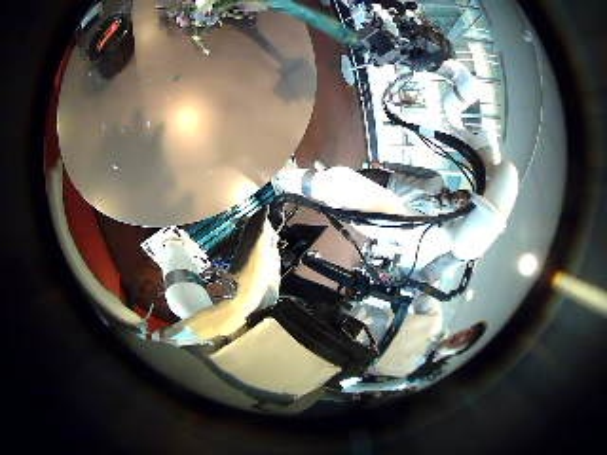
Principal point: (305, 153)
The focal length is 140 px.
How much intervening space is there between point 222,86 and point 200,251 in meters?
0.450

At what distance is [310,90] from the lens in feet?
1.722

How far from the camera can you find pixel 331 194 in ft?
1.209

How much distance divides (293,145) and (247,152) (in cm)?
16.3

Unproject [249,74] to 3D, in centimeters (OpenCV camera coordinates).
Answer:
(-15.2, -21.4, 34.2)

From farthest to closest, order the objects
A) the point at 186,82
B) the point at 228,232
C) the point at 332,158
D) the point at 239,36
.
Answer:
the point at 332,158, the point at 228,232, the point at 239,36, the point at 186,82

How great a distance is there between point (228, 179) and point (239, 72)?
0.272m

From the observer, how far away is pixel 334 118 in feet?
7.249

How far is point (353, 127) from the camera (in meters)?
2.761

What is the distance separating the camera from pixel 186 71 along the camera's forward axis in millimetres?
223

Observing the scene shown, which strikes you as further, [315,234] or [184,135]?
[315,234]

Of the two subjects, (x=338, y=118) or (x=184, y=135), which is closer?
(x=184, y=135)

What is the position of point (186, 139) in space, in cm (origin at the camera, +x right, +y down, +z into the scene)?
(-24.8, -3.0, 24.4)

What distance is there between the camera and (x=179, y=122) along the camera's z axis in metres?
0.229

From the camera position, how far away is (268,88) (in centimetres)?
39.1

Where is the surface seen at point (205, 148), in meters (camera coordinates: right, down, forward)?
(-0.220, -0.011, 0.277)

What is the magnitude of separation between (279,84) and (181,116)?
11.60 inches

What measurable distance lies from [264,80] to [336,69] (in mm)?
2395

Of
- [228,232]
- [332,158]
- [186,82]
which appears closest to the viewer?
[186,82]

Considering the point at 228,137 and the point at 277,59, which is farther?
the point at 277,59

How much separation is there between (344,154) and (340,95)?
1.034m

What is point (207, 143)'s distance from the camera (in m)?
0.279

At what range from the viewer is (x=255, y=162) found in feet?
1.222
